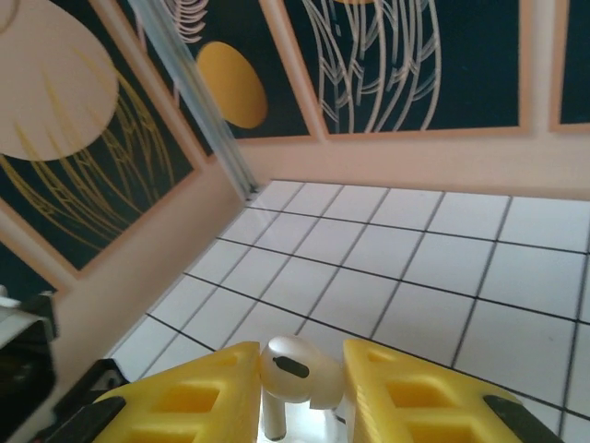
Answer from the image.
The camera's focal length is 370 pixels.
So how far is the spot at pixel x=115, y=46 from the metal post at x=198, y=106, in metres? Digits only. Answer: 0.186
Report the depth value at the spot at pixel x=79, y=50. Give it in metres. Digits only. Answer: 0.602
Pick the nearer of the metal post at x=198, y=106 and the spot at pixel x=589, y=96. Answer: spot at pixel x=589, y=96
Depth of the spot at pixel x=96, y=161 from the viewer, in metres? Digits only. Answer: 0.644
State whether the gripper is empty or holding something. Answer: Holding something
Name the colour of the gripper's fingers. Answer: Yellow, with dark parts
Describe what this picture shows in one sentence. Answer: A yellow-fingered gripper holds a white earbud above a white tiled surface, with dark decorative panels of plant-like and rounded shapes on the walls behind.
